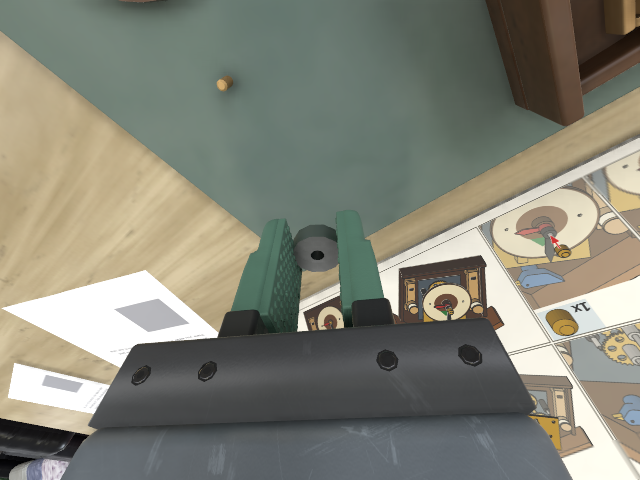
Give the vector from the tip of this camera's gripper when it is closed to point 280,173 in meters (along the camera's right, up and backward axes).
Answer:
(-0.025, 0.046, -0.041)

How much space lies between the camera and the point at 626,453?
0.457 feet

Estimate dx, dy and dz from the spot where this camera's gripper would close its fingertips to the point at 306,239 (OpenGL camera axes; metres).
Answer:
(-0.005, 0.002, 0.012)

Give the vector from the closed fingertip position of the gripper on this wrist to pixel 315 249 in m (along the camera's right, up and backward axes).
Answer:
(-0.001, -0.002, 0.007)

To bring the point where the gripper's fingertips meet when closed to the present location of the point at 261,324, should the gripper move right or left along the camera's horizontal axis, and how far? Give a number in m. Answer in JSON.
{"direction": "left", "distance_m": 0.017}

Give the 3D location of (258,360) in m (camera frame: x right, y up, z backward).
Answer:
(-0.015, -0.029, -0.063)

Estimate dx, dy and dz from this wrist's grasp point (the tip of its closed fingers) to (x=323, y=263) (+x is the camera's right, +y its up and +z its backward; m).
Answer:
(0.003, -0.010, 0.001)

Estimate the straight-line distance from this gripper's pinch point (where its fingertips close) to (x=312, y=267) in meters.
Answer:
0.01

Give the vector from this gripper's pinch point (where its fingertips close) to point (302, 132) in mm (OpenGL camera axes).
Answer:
(-9, 66, -23)

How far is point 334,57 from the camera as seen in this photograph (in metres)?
0.13

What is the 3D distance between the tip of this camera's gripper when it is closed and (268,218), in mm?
78

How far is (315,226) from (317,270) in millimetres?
24

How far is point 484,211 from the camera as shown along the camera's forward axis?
0.20m

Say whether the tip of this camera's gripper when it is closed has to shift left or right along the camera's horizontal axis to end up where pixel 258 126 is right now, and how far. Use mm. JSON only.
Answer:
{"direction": "left", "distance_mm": 35}

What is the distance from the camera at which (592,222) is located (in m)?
0.16

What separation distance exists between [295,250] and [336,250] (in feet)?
0.07

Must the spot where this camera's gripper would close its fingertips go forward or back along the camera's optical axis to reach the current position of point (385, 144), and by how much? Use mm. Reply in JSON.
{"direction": "forward", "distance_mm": 27}

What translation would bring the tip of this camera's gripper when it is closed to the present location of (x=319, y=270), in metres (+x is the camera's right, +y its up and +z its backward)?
(0.001, -0.014, -0.003)

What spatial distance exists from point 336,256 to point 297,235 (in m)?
0.02

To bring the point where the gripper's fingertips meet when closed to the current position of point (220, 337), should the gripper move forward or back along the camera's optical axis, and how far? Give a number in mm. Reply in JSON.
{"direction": "back", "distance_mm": 61}
